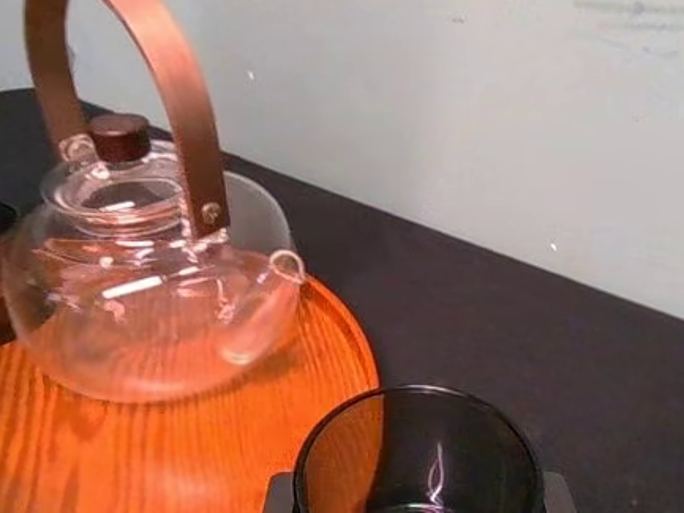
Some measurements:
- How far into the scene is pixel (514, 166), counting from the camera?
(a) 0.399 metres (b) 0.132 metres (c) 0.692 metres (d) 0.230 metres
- a
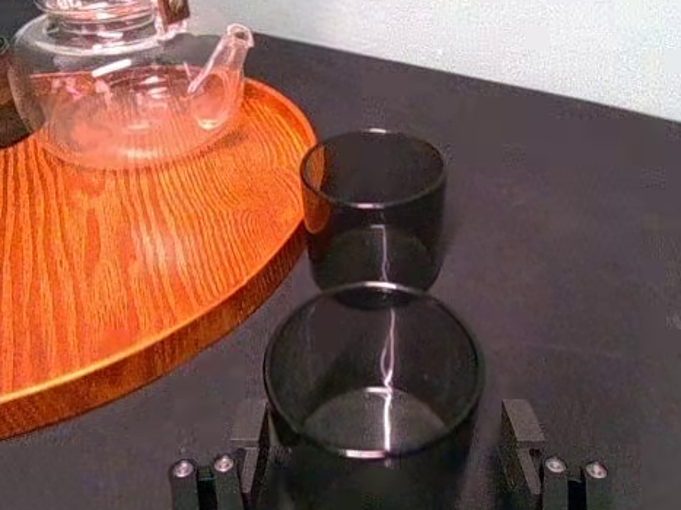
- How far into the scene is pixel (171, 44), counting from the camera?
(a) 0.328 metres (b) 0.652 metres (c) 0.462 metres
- a
